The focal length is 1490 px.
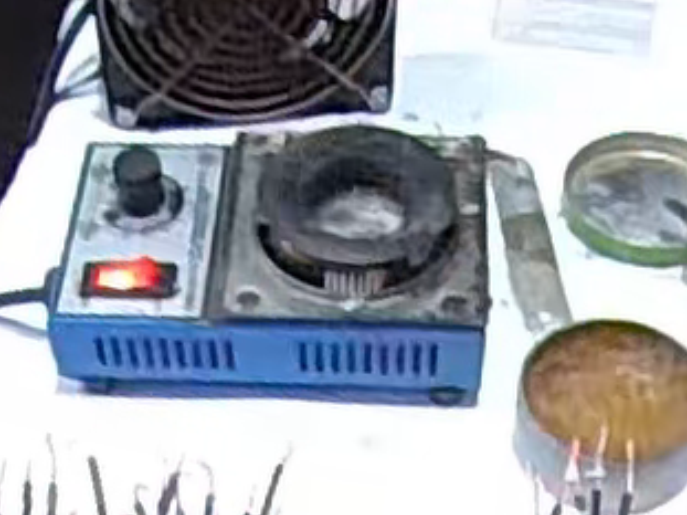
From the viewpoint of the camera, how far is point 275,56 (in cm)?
60.9

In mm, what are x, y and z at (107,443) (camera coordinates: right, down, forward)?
(-75, 59, 468)

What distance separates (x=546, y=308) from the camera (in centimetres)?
55.7

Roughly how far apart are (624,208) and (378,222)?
113 millimetres

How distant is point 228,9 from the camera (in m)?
0.594

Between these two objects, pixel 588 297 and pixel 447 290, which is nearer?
pixel 447 290

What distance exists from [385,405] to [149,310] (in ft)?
0.297

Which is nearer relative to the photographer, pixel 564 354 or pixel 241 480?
pixel 241 480

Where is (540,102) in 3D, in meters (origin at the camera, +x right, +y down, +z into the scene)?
(0.082, -0.064, 0.634)

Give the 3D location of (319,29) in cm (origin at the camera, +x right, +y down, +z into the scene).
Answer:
(-1.0, -9.1, 60.7)

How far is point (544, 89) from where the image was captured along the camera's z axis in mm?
640

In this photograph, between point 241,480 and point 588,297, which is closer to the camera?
point 241,480

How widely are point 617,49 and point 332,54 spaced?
12.9cm

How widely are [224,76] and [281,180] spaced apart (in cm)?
10.8

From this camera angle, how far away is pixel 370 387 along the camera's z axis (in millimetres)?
522

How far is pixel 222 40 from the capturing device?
0.602 metres

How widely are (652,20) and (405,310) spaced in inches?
9.09

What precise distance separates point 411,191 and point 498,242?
0.070 m

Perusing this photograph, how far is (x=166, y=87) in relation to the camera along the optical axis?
61.3 cm

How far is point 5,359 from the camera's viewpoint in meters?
0.549

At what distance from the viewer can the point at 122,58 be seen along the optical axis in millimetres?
605
